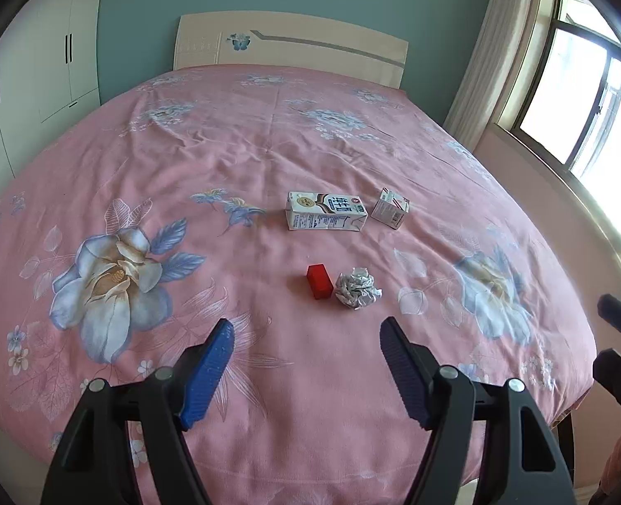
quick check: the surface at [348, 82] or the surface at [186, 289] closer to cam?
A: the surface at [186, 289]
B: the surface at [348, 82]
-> A: the surface at [186, 289]
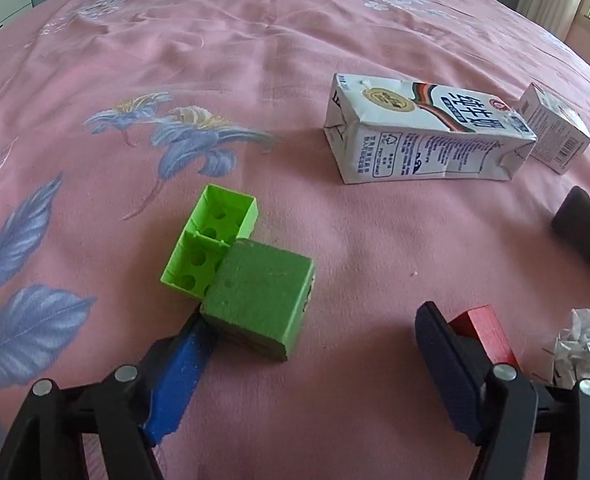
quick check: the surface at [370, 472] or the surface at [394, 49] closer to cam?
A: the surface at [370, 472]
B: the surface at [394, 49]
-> A: the surface at [370, 472]
